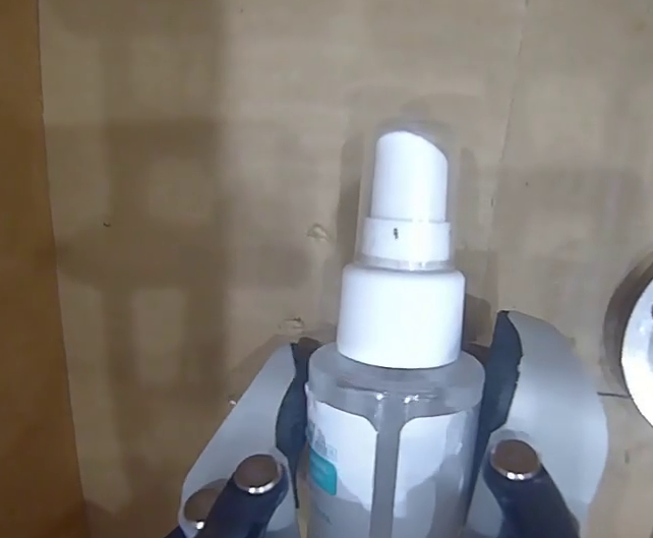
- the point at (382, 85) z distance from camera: 12 cm
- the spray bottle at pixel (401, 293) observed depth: 9 cm
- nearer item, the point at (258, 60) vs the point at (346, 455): The point at (346, 455)
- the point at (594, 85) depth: 11 cm
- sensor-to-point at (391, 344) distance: 10 cm
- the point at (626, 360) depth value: 11 cm
